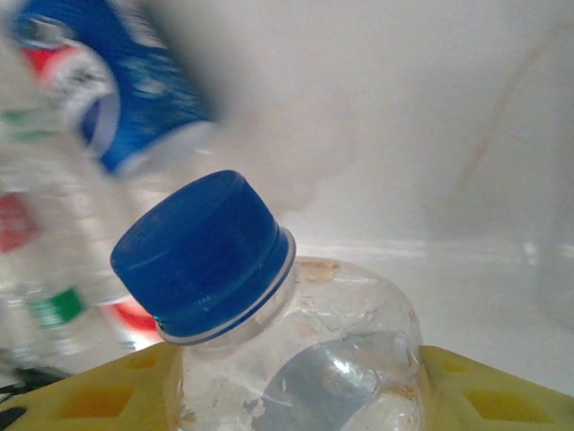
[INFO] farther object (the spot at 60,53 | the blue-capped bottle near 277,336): the spot at 60,53
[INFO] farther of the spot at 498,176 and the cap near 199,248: the spot at 498,176
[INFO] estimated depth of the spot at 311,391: 78 mm
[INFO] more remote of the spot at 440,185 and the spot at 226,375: the spot at 440,185
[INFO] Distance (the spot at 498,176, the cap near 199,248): 130 mm
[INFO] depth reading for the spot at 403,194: 176 mm
